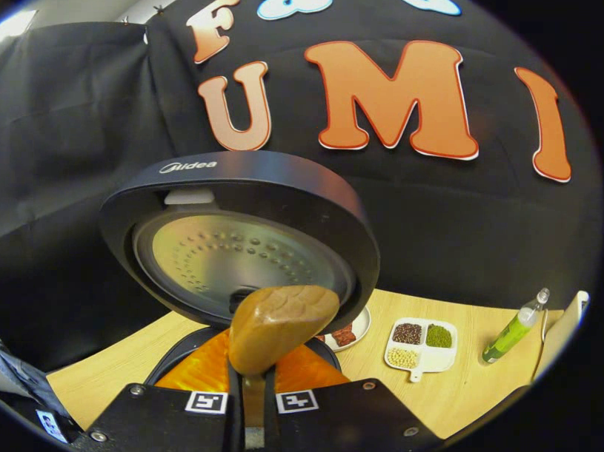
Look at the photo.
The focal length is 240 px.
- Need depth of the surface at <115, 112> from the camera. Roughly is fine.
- Approximately 60 centimeters.
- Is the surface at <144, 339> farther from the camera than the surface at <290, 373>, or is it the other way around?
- I'd go with the surface at <144, 339>.
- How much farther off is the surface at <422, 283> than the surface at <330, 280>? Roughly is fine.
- About 41 centimeters.
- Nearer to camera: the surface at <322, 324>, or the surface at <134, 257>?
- the surface at <322, 324>
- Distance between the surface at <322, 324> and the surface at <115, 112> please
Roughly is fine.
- 102 centimeters
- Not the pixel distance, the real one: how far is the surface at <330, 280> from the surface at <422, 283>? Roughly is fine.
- Roughly 54 centimeters.
